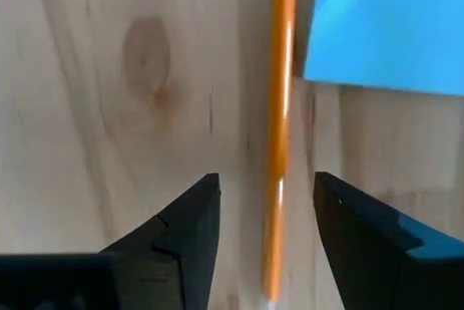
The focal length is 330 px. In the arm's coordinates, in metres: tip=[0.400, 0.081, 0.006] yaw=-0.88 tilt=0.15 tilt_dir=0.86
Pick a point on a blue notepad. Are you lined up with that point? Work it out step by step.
Blue notepad: pixel (420, 18)
Spot straight below the gripper: (269, 176)
Error right in the image ≈ 0.048 m
Error up in the image ≈ 0.055 m
Image right, in the arm's axes = (cos(yaw), sin(yaw)) = (cos(-0.88), sin(-0.88)) = (0.637, -0.771)
Image up, in the arm's axes = (-sin(yaw), cos(yaw)) = (0.771, 0.637)
Move = error right × image right + error up × image up = 0.048 × (0.637, -0.771) + 0.055 × (0.771, 0.637) = (0.073, -0.002) m
New position = tip + move = (0.400, 0.081) + (0.073, -0.002) = (0.473, 0.079) m
Length of the move = √(0.073² + (-0.002)²) = 0.073 m
Lined up (within 0.02 m)? 0.073 ≥ 0.02, so no
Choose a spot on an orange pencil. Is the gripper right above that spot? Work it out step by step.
Orange pencil: pixel (284, 68)
Spot straight below the gripper: (269, 176)
Error right in the image ≈ 0.004 m
Error up in the image ≈ 0.038 m
Image right, in the arm's axes = (cos(yaw), sin(yaw)) = (cos(-0.88), sin(-0.88)) = (0.637, -0.771)
Image up, in the arm's axes = (-sin(yaw), cos(yaw)) = (0.771, 0.637)
Move = error right × image right + error up × image up = 0.004 × (0.637, -0.771) + 0.038 × (0.771, 0.637) = (0.032, 0.021) m
New position = tip + move = (0.400, 0.081) + (0.032, 0.021) = (0.432, 0.102) m
Length of the move = √(0.032² + 0.021²) = 0.038 m
Lined up (within 0.02 m)? 0.038 ≥ 0.02, so no
